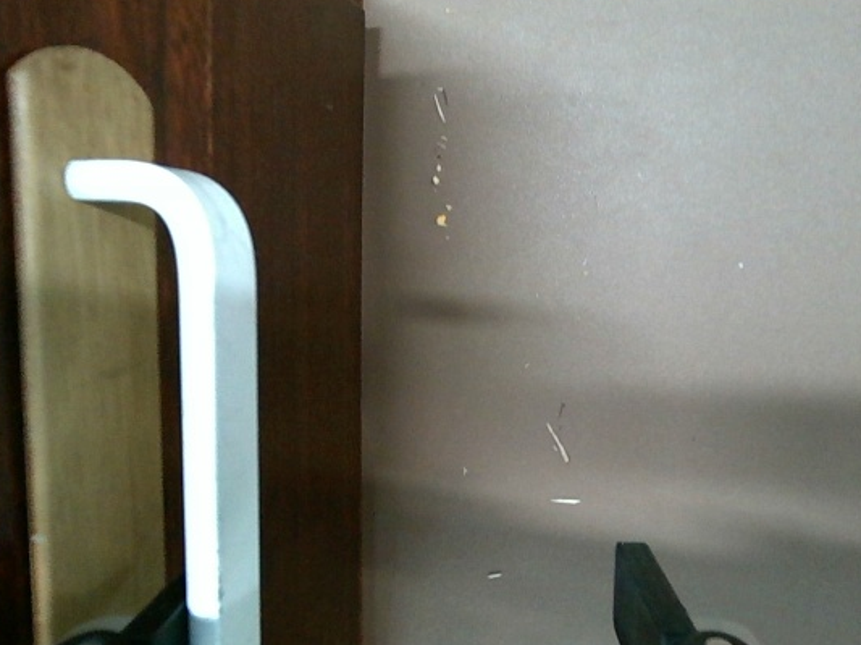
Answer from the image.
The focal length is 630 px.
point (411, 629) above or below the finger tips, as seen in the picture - below
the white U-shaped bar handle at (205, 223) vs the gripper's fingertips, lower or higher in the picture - higher
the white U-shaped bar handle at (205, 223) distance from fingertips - 4 in
